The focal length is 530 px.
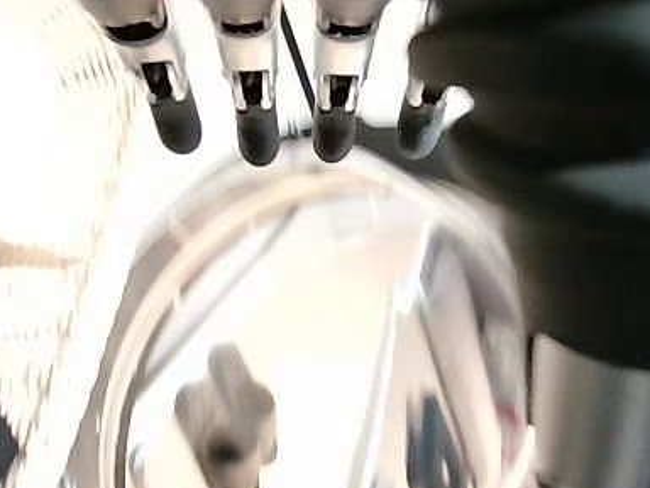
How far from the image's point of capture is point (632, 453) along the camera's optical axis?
0.245 ft

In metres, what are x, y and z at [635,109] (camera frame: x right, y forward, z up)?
(0.029, 0.056, 0.013)

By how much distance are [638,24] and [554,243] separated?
2.4 centimetres

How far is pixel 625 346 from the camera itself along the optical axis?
68mm

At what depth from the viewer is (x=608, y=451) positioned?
0.07 meters

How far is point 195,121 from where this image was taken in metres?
0.16

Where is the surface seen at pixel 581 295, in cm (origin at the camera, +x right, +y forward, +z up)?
(3.1, 6.8, -0.7)

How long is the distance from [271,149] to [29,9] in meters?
0.19

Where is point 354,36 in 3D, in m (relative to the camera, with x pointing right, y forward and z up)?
(0.006, 0.137, 0.050)

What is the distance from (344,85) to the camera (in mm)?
158

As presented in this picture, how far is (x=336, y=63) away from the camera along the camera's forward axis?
149mm

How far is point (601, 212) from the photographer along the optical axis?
0.204 ft

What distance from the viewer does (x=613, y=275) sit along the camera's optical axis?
2.55 inches

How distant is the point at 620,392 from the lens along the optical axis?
71mm
